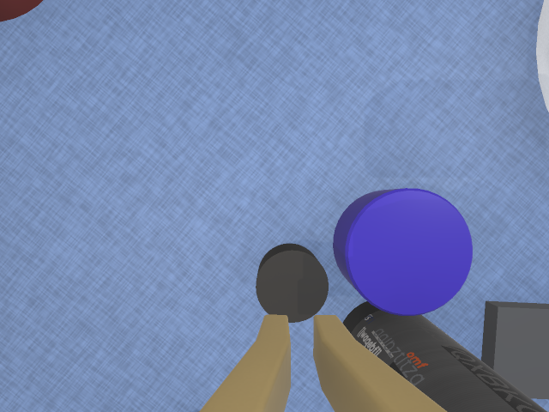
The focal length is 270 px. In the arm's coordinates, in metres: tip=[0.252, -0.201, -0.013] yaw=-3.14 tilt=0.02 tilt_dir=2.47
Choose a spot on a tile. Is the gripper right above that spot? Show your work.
Tile: at (518, 345)
Spot straight below the gripper: (292, 300)
Gap right in the image ≈ 0.132 m
Gap up in the image ≈ -0.031 m
Image right, in the arm's axes = (cos(yaw), sin(yaw)) = (cos(-3.14), sin(-3.14)) = (-1.000, -0.002)
Image up, in the arm's axes = (-sin(yaw), cos(yaw)) = (0.002, -1.000)
Move = gap right · image right + gap up · image up = 0.132 · (-1.000, -0.002) + (-0.031) · (0.002, -1.000) = (-0.132, 0.031) m
Target = tip + move = (0.252, -0.201) + (-0.132, 0.031) = (0.120, -0.170) m
Length of the move = √((-0.132)² + 0.031²) = 0.136 m
Lined up (within 0.02 m)? 0.136 ≥ 0.02, so no
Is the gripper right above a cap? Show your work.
Cap: at (292, 282)
Spot straight below the gripper: (292, 300)
Gap right in the image ≈ 0.000 m
Gap up in the image ≈ 0.009 m
Image right, in the arm's axes = (cos(yaw), sin(yaw)) = (cos(-3.14), sin(-3.14)) = (-1.000, -0.002)
Image up, in the arm's axes = (-sin(yaw), cos(yaw)) = (0.002, -1.000)
Move = gap right · image right + gap up · image up = 0.000 · (-1.000, -0.002) + 0.009 · (0.002, -1.000) = (0.000, -0.009) m
Target = tip + move = (0.252, -0.201) + (0.000, -0.009) = (0.252, -0.210) m
Length of the move = √(0.000² + (-0.009)²) = 0.009 m
Lined up (within 0.02 m)? 0.009 < 0.02, so yes
